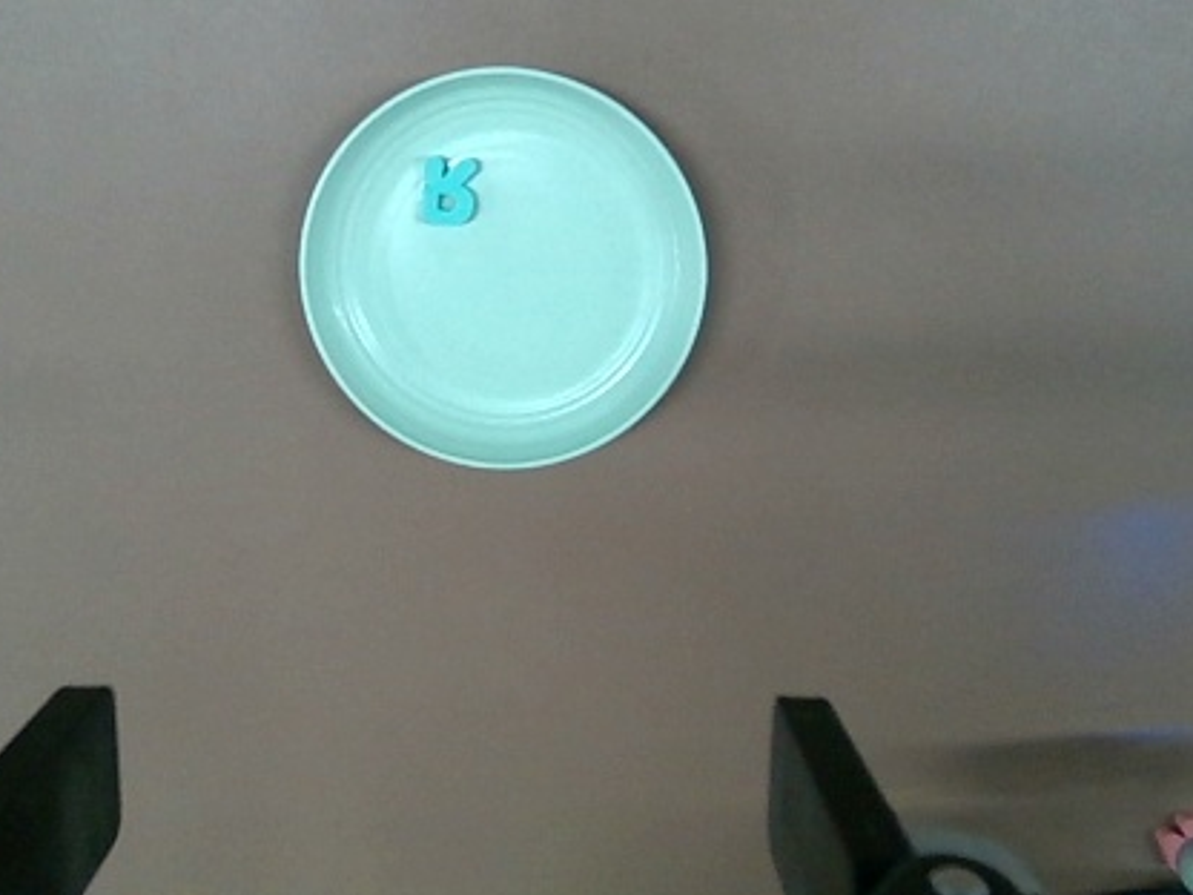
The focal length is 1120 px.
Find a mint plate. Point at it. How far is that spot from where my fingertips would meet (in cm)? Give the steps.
Where the fingertips would meet: at (446, 750), depth ~ 16.4 cm
Mint plate: at (566, 345), depth ~ 57.2 cm
Forward = object depth - fingertip depth = 57.2 - 16.4 = 40.8 cm
Right of the fingertips ~ 3.6 cm
Down from the fingertips ~ -5.4 cm
Straight-line distance = sqrt(forward**2 + right**2 + down**2) = sqrt(40.8**2 + 3.6**2 + (-5.4)**2) = 41.3 cm
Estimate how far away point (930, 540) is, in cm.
59.6
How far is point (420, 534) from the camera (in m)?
0.608
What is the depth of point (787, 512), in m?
0.595
